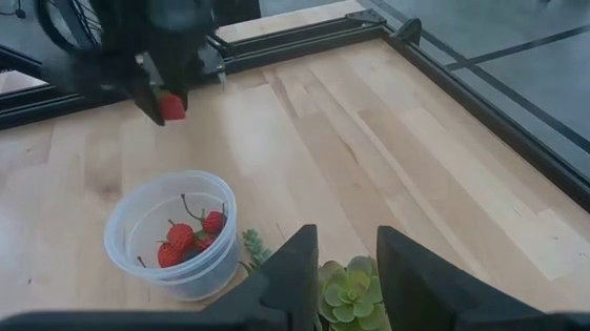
How do I get my jaws over to the plant located at (351,306)? Need all three directions. Measure in cm. Answer: right 1.2; down 10.2; forward 9.5
How far must the end effector move forward until its tips are level with the small round white-translucent plastic tupperware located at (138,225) in cm? Digits only. Answer: 17.3
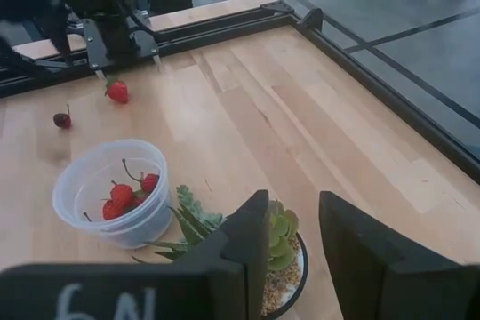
How far must the end effector move forward until its tips are level with the plant located at (284,220) in cm? Digits only. Answer: 12.7
